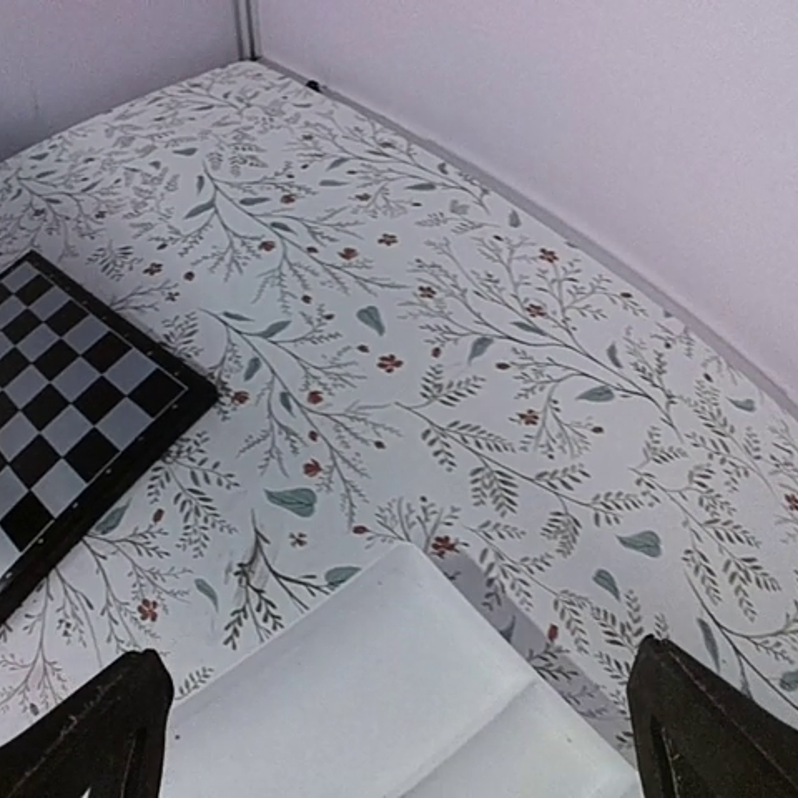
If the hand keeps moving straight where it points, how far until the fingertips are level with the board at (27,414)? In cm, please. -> 25.3 cm.
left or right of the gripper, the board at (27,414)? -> Left.
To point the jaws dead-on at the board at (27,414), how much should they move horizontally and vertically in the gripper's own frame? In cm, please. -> Left: 26.3 cm; down: 7.7 cm.
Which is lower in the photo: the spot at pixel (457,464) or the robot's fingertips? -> The robot's fingertips.
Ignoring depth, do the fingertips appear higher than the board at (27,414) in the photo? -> No.
